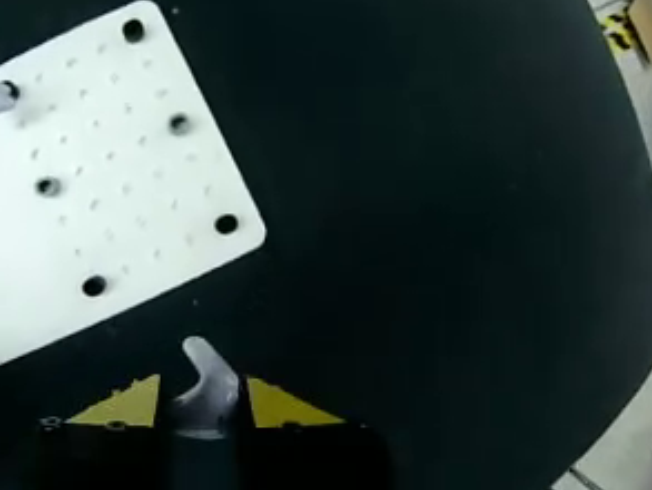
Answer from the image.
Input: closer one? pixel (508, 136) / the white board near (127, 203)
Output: white board near (127, 203)
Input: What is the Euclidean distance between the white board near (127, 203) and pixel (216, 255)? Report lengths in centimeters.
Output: 5.7
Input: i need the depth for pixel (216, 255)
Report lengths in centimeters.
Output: 25.4
